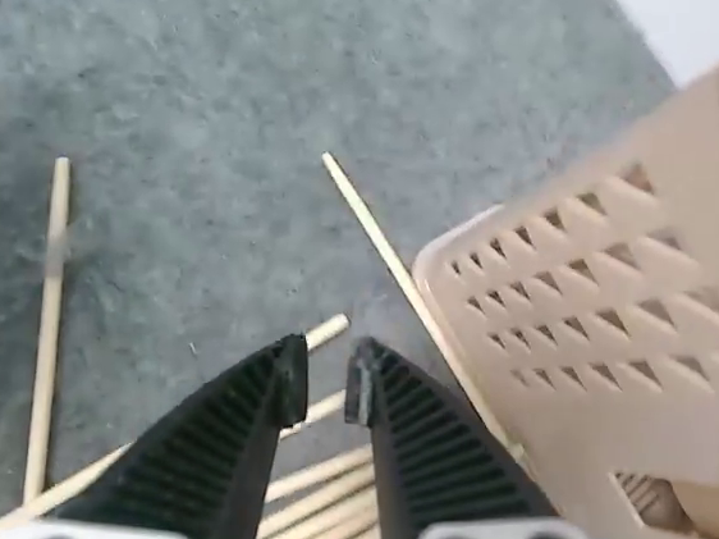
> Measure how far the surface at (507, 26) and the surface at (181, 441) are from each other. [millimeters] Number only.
277
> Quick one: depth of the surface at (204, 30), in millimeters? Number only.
247
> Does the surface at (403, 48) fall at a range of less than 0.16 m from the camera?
No
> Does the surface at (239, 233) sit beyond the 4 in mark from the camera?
Yes
